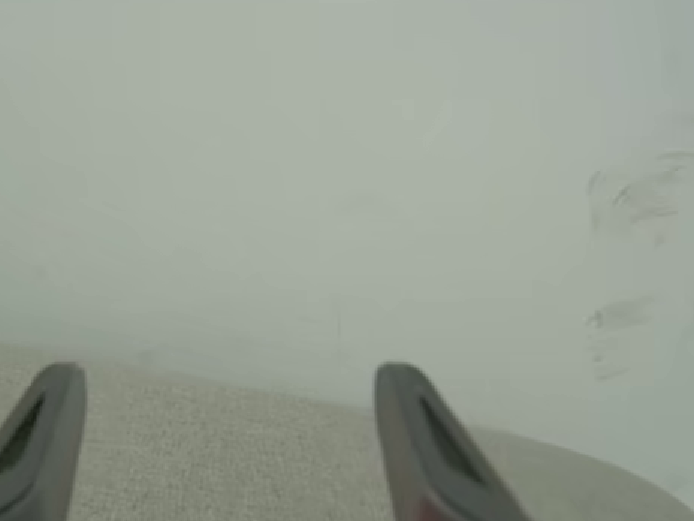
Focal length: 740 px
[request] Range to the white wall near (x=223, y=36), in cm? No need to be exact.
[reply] The depth is 48 cm.
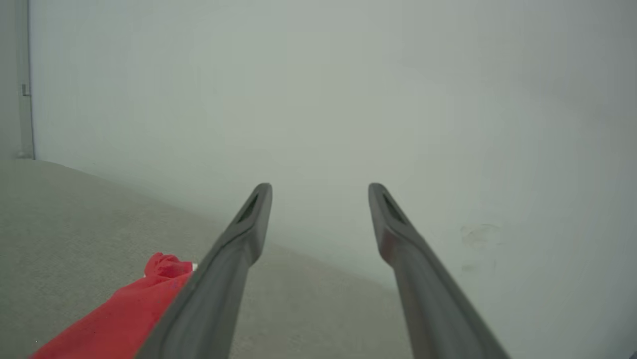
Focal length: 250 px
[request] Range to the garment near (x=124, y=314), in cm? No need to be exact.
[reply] The depth is 21 cm.
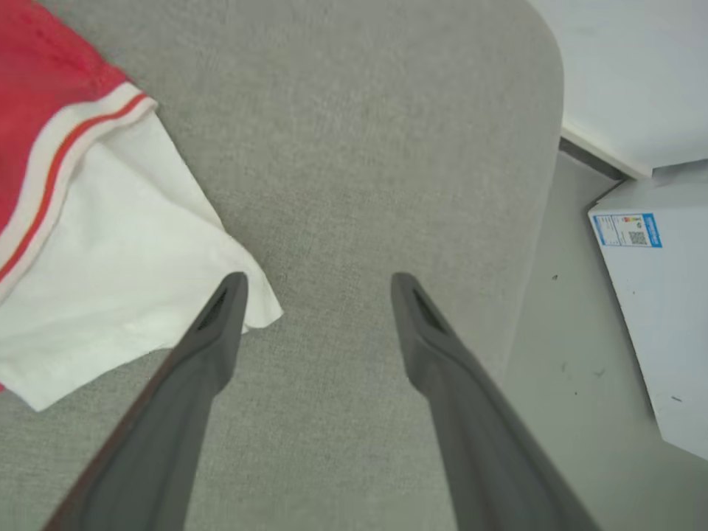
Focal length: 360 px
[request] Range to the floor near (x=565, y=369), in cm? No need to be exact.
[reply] The depth is 81 cm.
